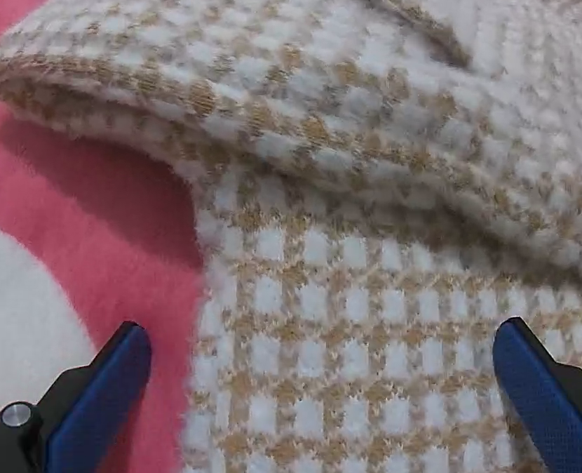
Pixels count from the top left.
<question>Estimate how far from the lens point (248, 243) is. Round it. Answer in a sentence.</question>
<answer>The estimated depth of point (248, 243) from the camera is 4 in.</answer>
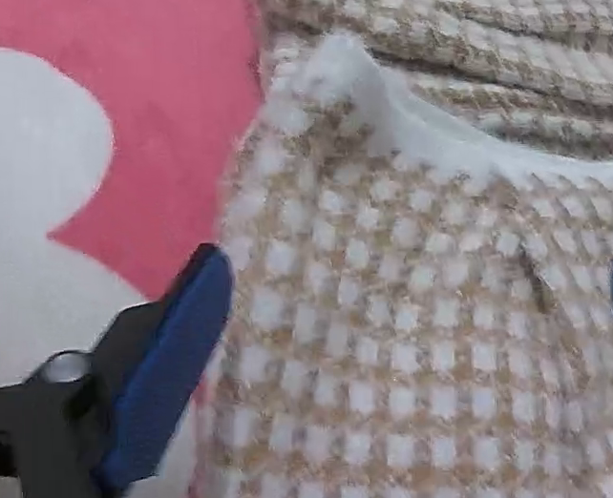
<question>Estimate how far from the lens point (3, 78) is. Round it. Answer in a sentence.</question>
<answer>The estimated depth of point (3, 78) from the camera is 8 in.</answer>
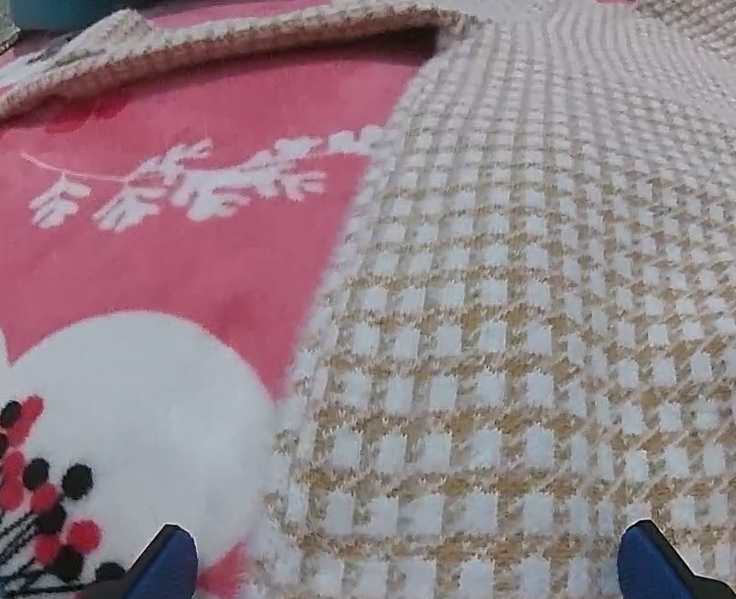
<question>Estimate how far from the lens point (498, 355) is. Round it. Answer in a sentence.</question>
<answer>The estimated depth of point (498, 355) from the camera is 5 in.</answer>
